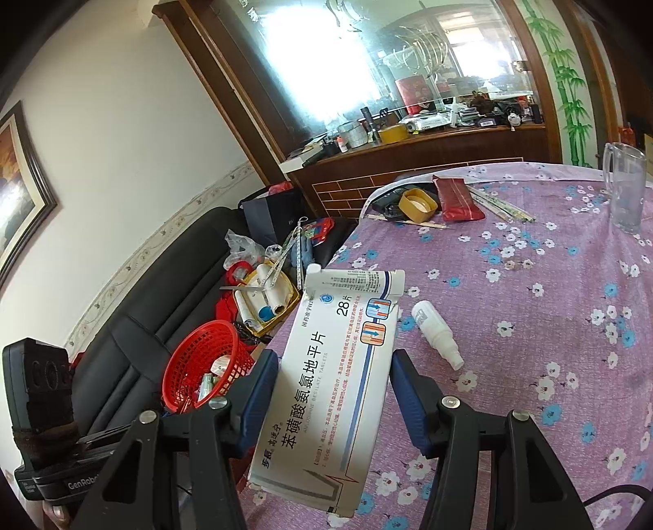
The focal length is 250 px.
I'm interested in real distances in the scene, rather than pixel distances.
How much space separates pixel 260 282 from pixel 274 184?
0.743 m

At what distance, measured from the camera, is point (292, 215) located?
1294 millimetres

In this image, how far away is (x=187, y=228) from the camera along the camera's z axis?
125.6cm

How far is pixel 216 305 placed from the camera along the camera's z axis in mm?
1158

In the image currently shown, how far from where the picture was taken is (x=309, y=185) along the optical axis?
123.8 centimetres

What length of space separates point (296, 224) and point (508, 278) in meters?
1.179

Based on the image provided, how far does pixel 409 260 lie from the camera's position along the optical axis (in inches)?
15.99

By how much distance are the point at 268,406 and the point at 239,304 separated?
97.2 cm

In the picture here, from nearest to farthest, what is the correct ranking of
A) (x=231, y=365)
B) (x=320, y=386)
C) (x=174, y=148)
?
1. (x=320, y=386)
2. (x=231, y=365)
3. (x=174, y=148)

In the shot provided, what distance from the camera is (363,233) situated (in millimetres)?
524

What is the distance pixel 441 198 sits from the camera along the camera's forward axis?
0.450 meters

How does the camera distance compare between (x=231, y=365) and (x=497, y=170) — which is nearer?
(x=231, y=365)

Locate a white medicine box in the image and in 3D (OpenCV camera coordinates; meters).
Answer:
(331, 391), at (0.000, 0.046, 0.105)

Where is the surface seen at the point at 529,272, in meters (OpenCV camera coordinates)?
(0.278, -0.021, 0.269)

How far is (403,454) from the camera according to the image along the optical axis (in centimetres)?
19.9

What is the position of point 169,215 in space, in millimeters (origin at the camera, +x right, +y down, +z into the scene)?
(-963, -433, 1226)

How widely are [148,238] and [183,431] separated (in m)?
1.521

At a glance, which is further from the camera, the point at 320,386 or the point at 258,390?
the point at 320,386
